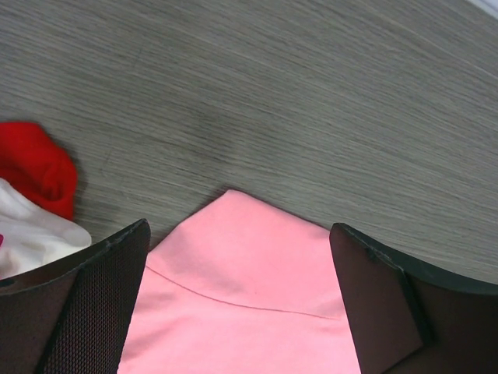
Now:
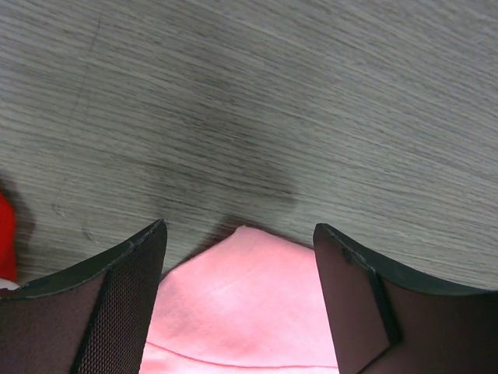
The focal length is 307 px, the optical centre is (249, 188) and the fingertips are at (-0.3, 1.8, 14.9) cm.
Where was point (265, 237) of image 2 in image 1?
[248, 199]
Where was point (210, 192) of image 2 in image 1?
[208, 164]
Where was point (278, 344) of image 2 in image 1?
[261, 288]
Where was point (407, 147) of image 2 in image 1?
[349, 136]
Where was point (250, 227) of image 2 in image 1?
[236, 191]
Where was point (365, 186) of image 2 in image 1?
[321, 164]
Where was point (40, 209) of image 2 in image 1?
[92, 172]
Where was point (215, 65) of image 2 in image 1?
[213, 77]
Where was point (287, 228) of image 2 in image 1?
[264, 194]
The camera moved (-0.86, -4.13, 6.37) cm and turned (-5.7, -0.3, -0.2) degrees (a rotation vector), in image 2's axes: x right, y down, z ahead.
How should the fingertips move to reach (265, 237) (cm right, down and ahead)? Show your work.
In image 1: (248, 199)
Lens distortion: small
Without the rotation = (248, 199) rotated by (5.7, 0.3, 0.2) degrees = (250, 168)
Shift in y = 168 - 237 = -69 px
Pixels from centre = 168 - 188 = -20 px
Depth = (focal length * move down - pixels from centre * move ahead) / shift = (307 * (-4.13) - (-20) * 6.37) / (-69) = (-1267.91 - (-127.4)) / (-69) = -1140.51 / (-69) = 16.5 cm
Right of the camera = (x - centre x) * depth / focal length = (265 - 249) * 16.5 / 307 = 0.9 cm
Down from the camera = (y - centre y) * depth / focal length = (237 - 188) * 16.5 / 307 = 2.6 cm
Offset = (right, down, depth) - fingertips = (0.9, 2.6, 16.5) - (-0.3, 1.8, 14.9) = (1.2, 0.8, 1.6) cm
Between the fingers? maybe
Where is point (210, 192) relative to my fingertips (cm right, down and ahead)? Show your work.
In image 1: (208, 164)
Lens distortion: small
Without the rotation = (208, 164) rotated by (5.7, 0.3, 0.2) degrees = (209, 133)
Shift in y = 133 - 192 = -59 px
Pixels from centre = 133 - 188 = -55 px
Depth = (focal length * move down - pixels from centre * move ahead) / shift = (307 * (-4.13) - (-55) * 6.37) / (-59) = (-1267.91 - (-350.35)) / (-59) = -917.56 / (-59) = 15.6 cm
Right of the camera = (x - centre x) * depth / focal length = (210 - 249) * 15.6 / 307 = -2.0 cm
Down from the camera = (y - centre y) * depth / focal length = (192 - 188) * 15.6 / 307 = 0.2 cm
Offset = (right, down, depth) - fingertips = (-2.0, 0.2, 15.6) - (-0.3, 1.8, 14.9) = (-1.7, -1.6, 0.7) cm
Between the fingers? no
